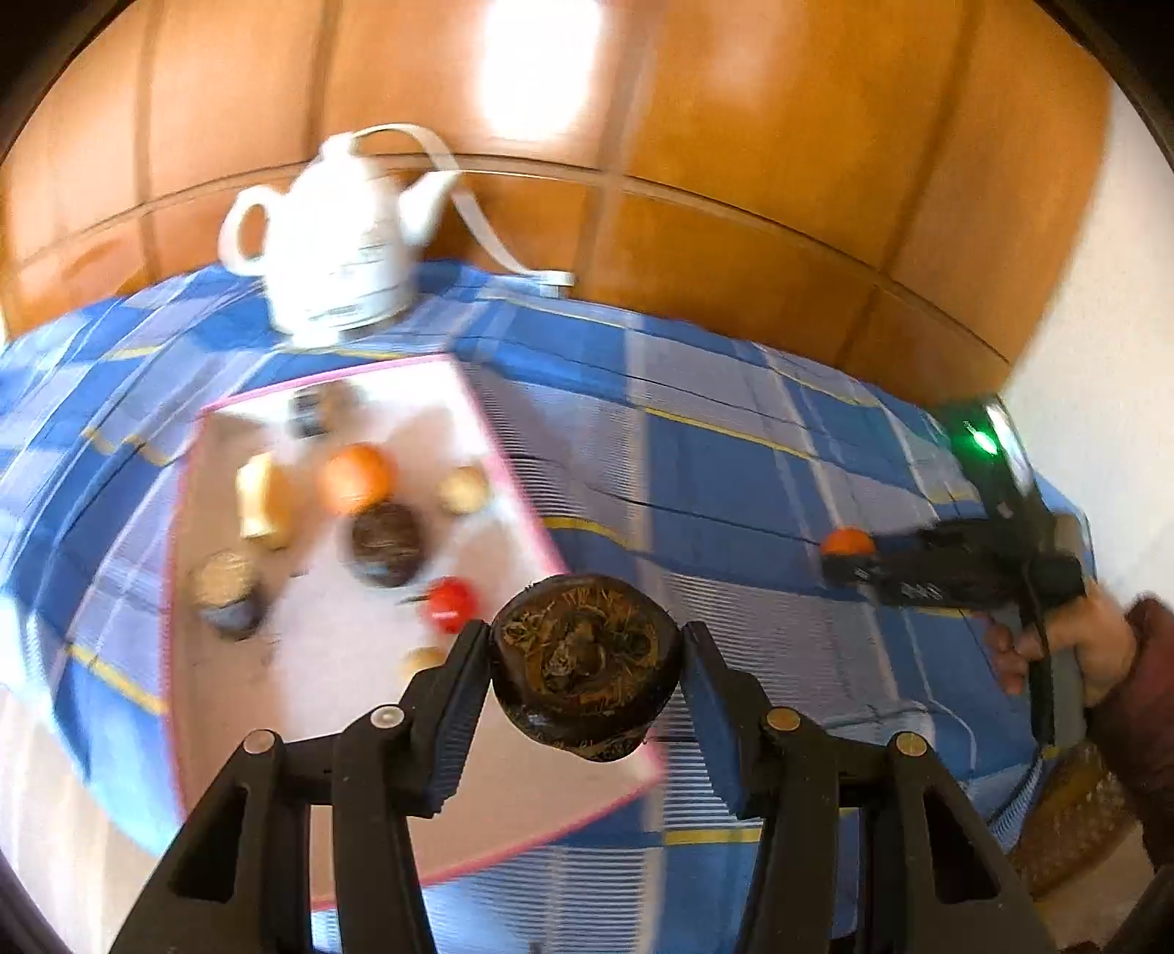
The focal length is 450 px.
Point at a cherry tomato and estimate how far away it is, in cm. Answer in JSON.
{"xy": [450, 601], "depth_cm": 18.4}
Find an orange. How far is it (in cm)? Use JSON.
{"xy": [356, 478], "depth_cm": 20.6}
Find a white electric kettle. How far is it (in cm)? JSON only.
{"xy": [344, 236], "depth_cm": 28.6}
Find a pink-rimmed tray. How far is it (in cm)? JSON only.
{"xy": [323, 657], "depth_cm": 17.3}
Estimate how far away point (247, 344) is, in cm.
32.9
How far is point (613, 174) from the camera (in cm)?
40.8
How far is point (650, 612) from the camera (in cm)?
11.1
